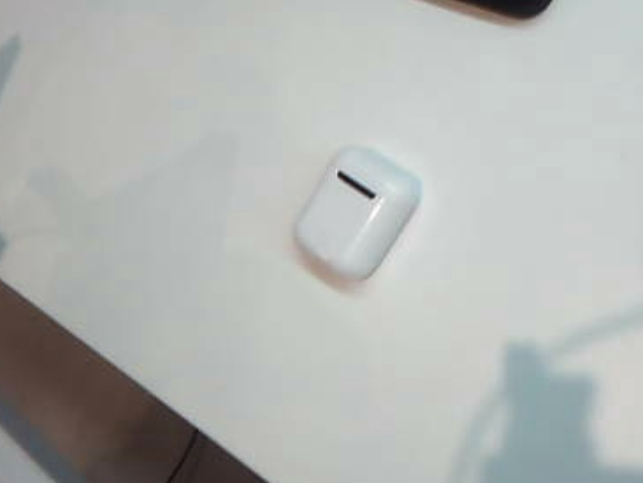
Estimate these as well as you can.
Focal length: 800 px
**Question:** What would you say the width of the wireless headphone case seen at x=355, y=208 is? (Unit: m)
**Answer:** Approx. 0.044 m

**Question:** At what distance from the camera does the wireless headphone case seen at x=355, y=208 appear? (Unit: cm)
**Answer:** Approx. 34.8 cm

